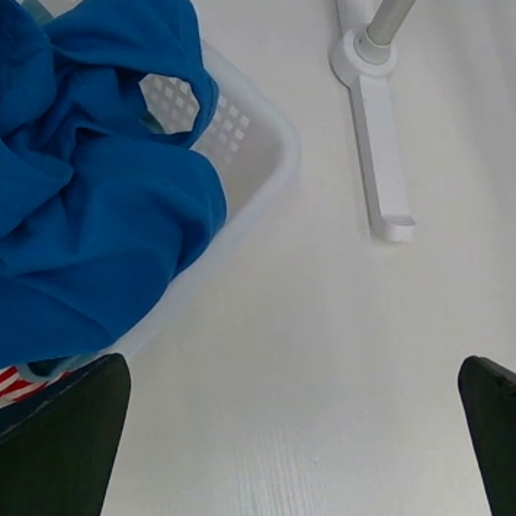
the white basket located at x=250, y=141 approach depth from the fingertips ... 260 millimeters
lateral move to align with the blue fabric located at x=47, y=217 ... Left by 131 millimeters
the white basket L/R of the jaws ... Left
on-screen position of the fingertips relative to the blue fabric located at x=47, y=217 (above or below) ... Below
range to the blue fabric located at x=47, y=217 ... 289 millimeters
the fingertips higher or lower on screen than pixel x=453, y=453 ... Higher
